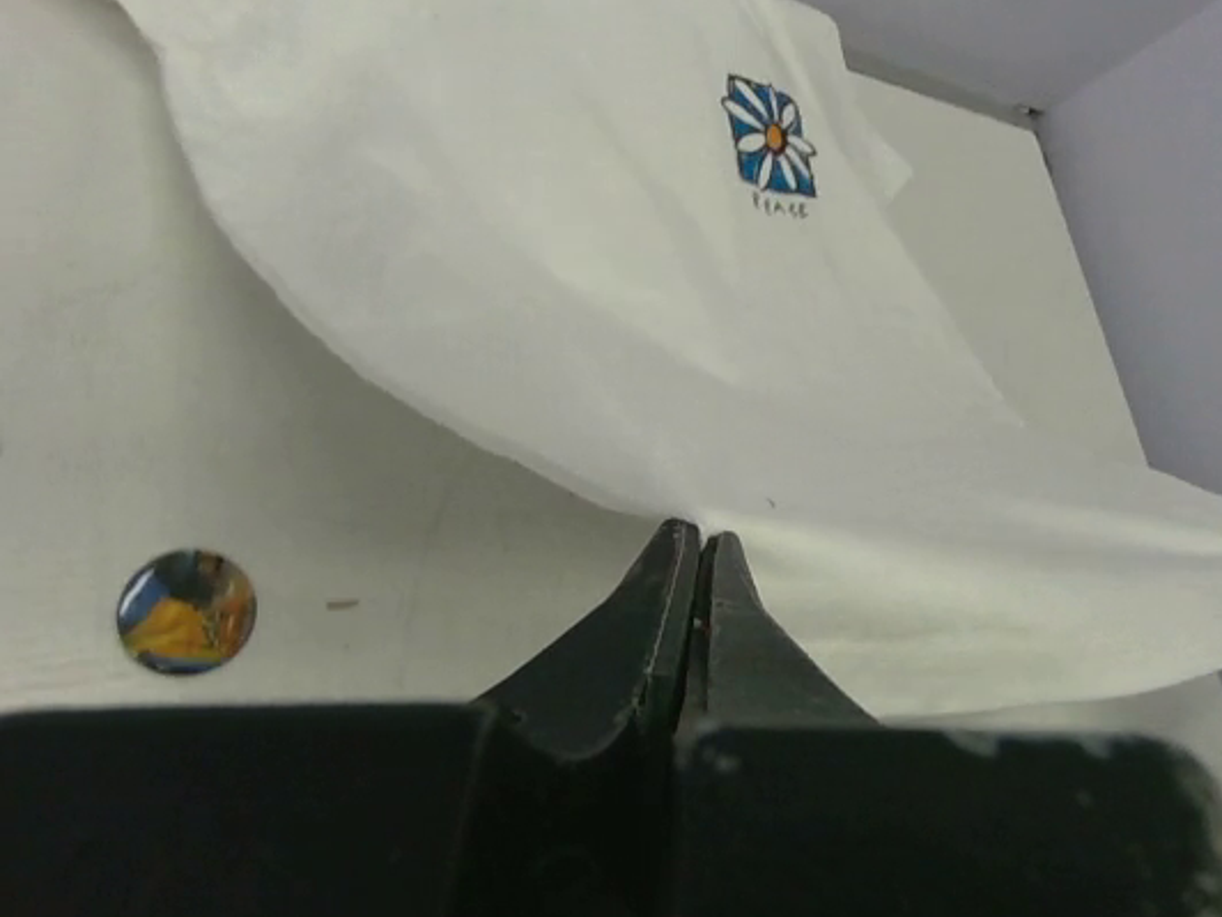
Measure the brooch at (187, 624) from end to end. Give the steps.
True size ≈ 4.3 cm
Opposite edges: (187, 550), (187, 674)
Size in the image = 674 - 550 = 124 px
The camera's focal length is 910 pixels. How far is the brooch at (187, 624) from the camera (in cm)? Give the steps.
Distance from the camera = focal length * true size / size in the image = 910 * 4.3 / 124 = 31.6 cm
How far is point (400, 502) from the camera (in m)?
0.377
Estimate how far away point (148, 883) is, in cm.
2.9
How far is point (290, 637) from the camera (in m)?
0.335
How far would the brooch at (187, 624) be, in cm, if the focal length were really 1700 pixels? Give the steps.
Distance from the camera = focal length * true size / size in the image = 1700 * 4.3 / 124 = 59.0 cm
